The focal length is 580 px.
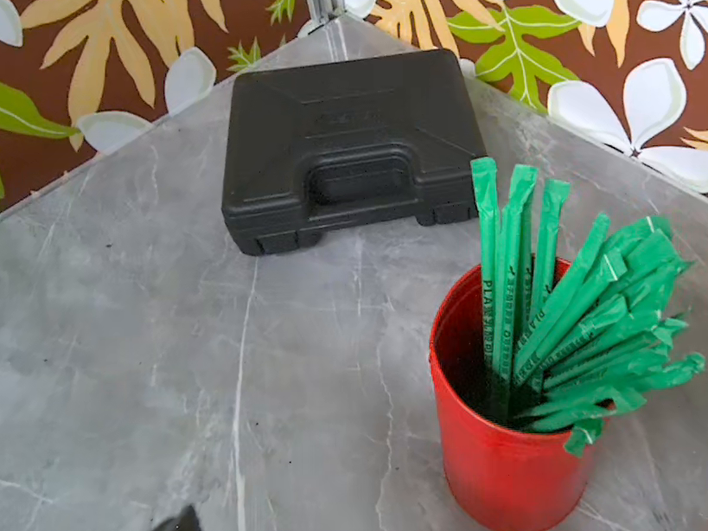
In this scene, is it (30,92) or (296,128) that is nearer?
(296,128)

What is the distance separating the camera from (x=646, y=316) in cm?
23.3

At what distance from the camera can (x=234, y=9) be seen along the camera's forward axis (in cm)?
75.4

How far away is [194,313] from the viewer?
53.7 centimetres

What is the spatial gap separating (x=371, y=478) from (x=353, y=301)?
0.142m

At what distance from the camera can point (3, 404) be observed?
51.9cm

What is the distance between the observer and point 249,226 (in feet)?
1.714

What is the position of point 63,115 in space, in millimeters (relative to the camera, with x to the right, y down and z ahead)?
(-298, -152, 691)

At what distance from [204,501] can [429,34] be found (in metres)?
0.541

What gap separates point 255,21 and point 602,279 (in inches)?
25.34

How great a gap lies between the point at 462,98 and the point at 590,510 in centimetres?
35.4

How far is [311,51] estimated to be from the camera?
76.4cm

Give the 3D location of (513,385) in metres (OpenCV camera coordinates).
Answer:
(0.097, 0.067, 0.343)

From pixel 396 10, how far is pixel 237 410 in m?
0.507

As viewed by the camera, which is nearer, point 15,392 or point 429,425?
point 429,425

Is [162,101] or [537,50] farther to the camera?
[162,101]

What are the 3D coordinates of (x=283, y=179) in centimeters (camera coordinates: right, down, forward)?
(-5.5, -7.0, 52.1)

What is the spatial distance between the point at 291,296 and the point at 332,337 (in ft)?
0.185

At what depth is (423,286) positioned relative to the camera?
0.513 m

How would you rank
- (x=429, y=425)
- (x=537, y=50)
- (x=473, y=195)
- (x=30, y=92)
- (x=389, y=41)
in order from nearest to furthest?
(x=429, y=425) < (x=473, y=195) < (x=537, y=50) < (x=30, y=92) < (x=389, y=41)

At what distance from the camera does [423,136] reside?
0.526m

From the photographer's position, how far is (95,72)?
2.257ft

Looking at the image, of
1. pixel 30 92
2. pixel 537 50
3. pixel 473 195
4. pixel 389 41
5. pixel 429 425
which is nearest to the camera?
pixel 429 425
